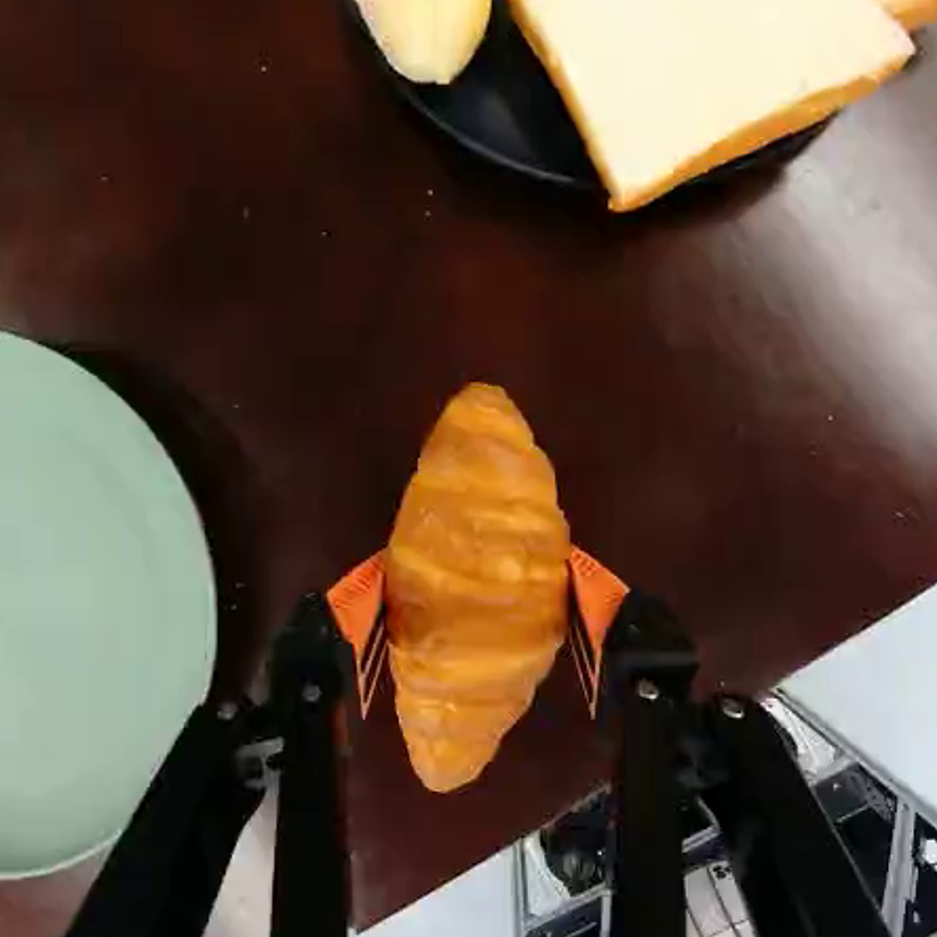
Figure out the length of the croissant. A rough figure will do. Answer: 5 inches, roughly.
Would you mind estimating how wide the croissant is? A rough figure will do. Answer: Something like 2 inches.
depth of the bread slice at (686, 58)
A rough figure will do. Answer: Estimated at 7 inches.
